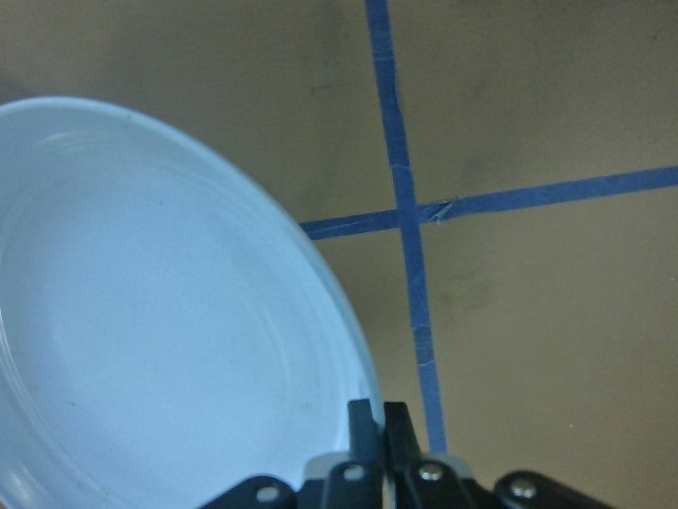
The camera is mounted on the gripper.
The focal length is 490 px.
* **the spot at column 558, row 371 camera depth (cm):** 26.9
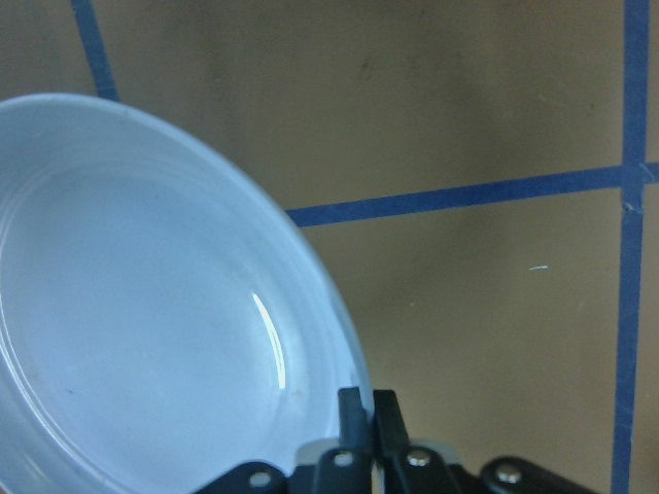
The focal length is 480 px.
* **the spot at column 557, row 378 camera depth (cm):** 25.4
